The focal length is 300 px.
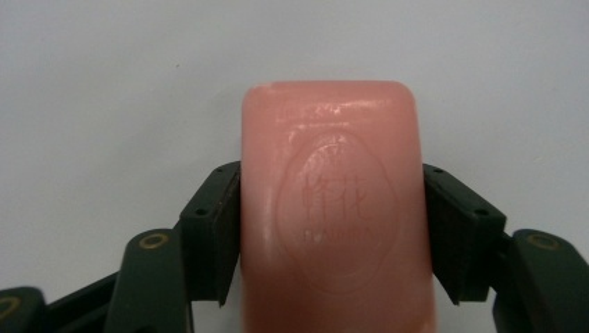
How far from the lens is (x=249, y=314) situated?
7.8 cm

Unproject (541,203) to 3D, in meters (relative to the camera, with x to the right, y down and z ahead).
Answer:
(0.090, 0.013, 0.110)

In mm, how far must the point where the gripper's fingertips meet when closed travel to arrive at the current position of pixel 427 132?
45

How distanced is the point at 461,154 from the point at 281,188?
75 millimetres

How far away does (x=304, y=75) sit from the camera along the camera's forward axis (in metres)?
0.117

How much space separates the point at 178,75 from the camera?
116 millimetres

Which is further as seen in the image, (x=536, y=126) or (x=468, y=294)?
(x=536, y=126)

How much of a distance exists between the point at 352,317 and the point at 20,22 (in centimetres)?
16.1

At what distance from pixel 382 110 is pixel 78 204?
0.356 ft

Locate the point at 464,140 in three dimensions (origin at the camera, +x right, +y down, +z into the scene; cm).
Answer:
(6.4, -1.0, 11.3)

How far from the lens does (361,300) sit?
76 mm

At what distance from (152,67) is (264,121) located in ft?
0.212

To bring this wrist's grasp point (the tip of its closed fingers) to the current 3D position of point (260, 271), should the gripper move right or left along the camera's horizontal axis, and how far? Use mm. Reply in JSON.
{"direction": "left", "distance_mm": 18}

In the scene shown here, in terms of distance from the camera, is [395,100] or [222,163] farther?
[222,163]

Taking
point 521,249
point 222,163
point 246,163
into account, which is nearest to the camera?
point 521,249

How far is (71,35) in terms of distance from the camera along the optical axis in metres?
0.118

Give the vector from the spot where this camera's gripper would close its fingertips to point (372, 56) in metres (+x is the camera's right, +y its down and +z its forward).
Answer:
(0.021, -0.051, 0.005)

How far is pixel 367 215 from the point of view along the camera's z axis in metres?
0.077

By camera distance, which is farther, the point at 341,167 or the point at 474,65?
the point at 474,65

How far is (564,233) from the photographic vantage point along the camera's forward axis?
0.108 meters

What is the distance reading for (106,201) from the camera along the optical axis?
0.108 meters

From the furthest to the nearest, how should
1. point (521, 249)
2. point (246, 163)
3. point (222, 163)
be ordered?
point (222, 163), point (246, 163), point (521, 249)

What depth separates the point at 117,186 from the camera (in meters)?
0.109

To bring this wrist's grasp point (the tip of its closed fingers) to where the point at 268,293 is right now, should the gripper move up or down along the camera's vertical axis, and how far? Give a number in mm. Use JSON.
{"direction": "down", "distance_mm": 25}

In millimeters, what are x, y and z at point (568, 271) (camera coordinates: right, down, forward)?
(52, 20, 56)

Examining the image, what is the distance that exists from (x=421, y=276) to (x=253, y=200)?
48 millimetres

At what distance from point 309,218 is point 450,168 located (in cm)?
6.5
